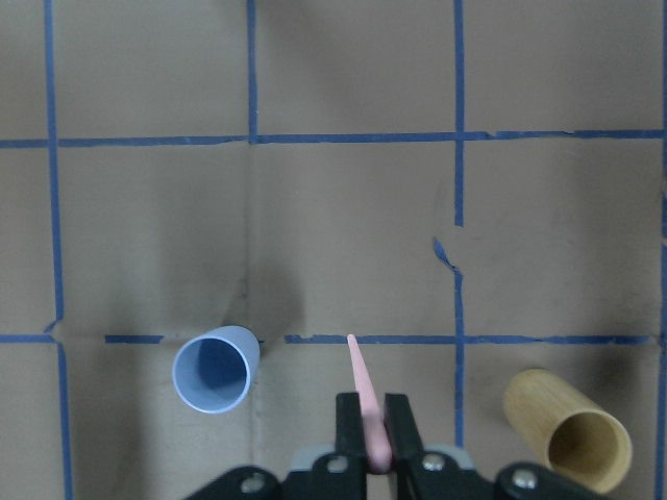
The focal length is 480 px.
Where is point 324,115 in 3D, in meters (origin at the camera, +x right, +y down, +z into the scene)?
(-0.018, -0.155, 0.568)

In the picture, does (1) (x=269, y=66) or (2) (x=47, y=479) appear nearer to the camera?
(1) (x=269, y=66)

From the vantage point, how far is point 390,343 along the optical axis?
22.79 inches

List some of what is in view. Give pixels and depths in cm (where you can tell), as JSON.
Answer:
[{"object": "chopstick", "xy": [363, 396]}, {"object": "blue cup", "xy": [214, 372], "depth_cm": 56.0}]

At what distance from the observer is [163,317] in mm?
591

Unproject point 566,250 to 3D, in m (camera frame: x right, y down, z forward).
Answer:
(0.265, 0.004, 0.563)

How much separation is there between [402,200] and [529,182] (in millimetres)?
149

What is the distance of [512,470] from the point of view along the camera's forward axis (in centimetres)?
10.8

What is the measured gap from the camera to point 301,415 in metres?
0.589

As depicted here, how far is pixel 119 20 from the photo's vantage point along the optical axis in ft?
1.879

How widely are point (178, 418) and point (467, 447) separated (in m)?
0.355

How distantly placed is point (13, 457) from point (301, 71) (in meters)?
0.607

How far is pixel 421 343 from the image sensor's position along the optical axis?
0.577 m

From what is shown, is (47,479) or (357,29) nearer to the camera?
(357,29)

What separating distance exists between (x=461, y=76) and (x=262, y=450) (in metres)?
0.509

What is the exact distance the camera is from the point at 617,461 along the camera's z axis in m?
0.453

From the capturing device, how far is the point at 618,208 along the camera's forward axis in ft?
1.831

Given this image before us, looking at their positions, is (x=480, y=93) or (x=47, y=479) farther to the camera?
(x=47, y=479)
